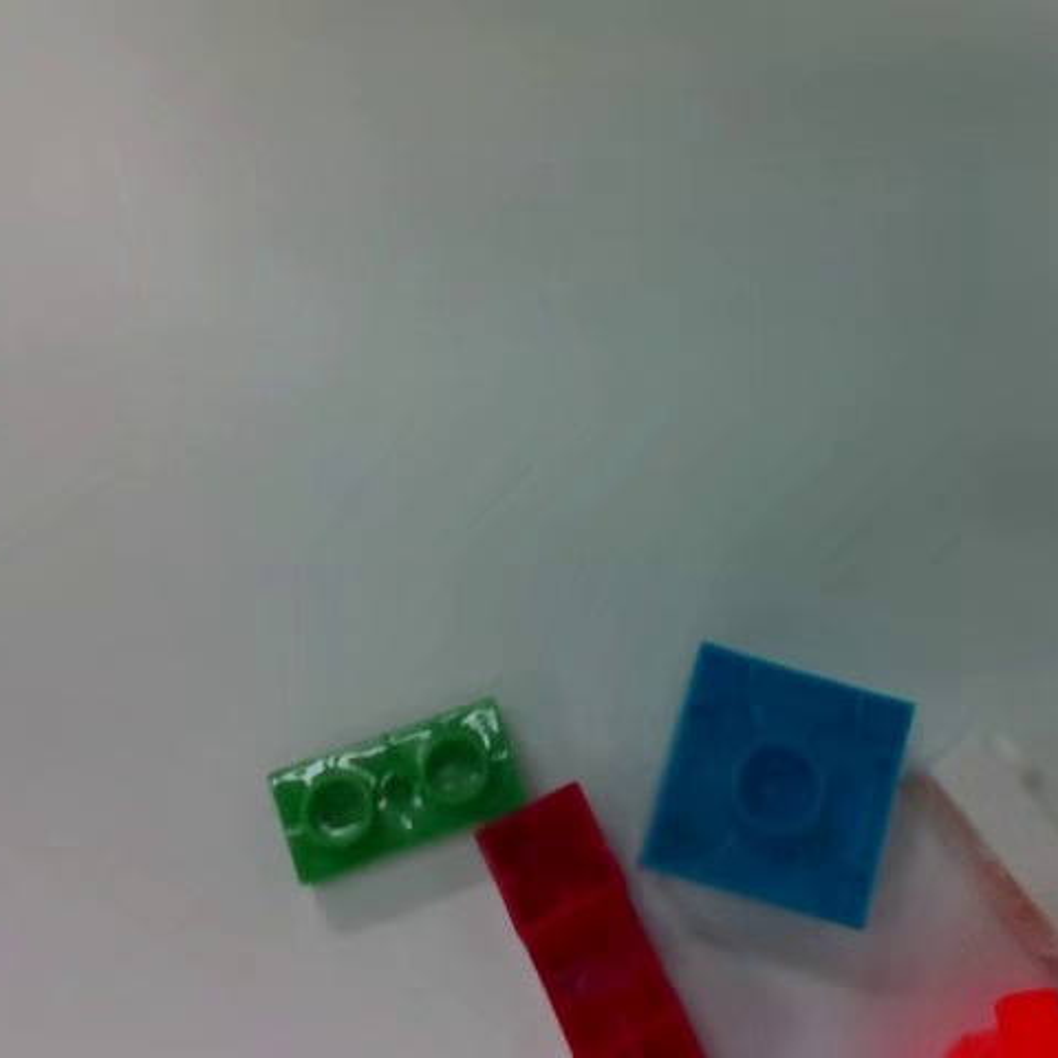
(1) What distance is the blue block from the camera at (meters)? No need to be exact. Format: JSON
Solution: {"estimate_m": 0.18}
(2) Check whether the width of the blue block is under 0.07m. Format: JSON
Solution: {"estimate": true}
